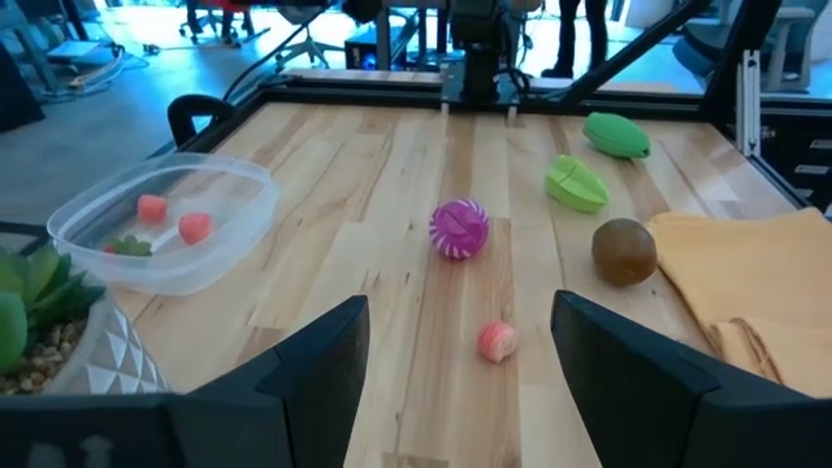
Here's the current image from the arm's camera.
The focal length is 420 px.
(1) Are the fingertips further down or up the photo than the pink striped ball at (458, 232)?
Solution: down
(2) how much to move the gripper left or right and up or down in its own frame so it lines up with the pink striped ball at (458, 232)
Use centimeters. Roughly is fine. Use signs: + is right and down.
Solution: 2, 7
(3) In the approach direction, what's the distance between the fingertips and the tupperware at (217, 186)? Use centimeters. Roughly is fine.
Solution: 37
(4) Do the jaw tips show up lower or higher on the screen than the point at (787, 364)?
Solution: higher
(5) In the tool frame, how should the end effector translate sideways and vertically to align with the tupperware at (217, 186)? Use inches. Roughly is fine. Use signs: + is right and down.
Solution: -10, 2
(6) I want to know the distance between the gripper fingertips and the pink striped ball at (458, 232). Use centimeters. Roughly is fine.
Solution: 27
